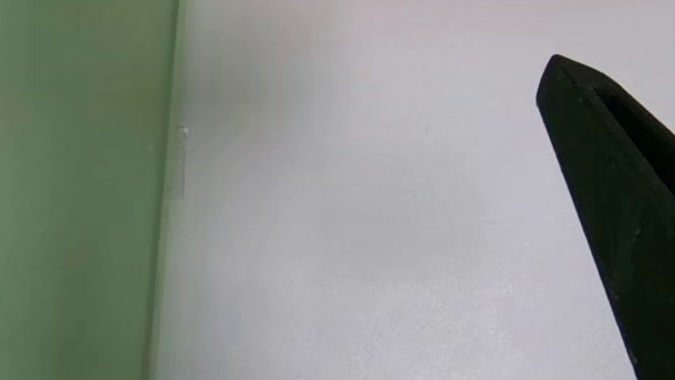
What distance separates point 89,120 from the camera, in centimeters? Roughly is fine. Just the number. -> 29
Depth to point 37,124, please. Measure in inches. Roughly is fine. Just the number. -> 11
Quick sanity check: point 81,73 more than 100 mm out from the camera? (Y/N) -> Y
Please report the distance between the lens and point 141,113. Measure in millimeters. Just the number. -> 294
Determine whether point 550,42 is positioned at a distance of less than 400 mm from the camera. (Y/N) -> Y
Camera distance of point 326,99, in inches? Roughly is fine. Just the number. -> 12
